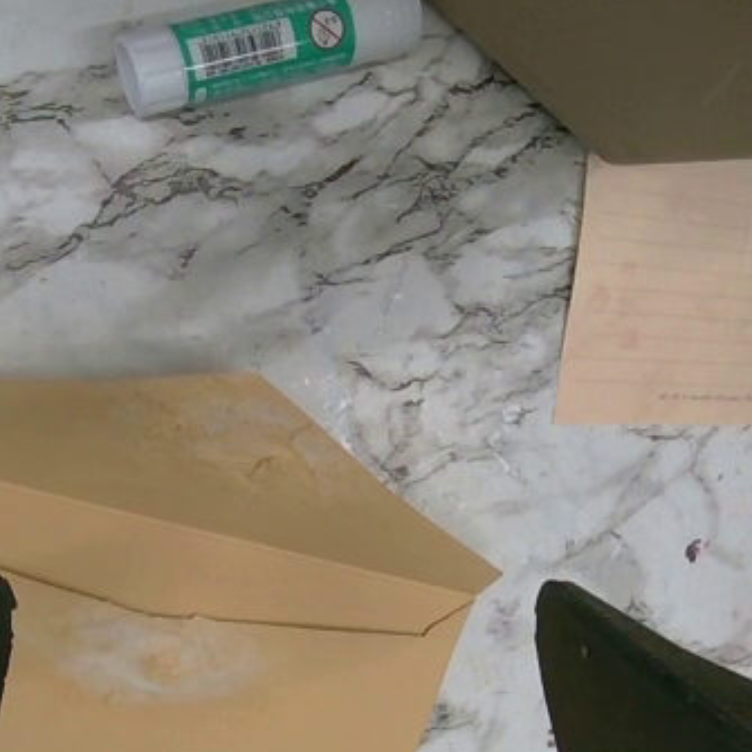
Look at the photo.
The fingertips would come level with the glue stick after a forward move of 15cm.
From the fingertips, the distance to the envelope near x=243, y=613 comes to 13cm.
The remaining forward travel before the fingers are even with the black barcode is 15cm.
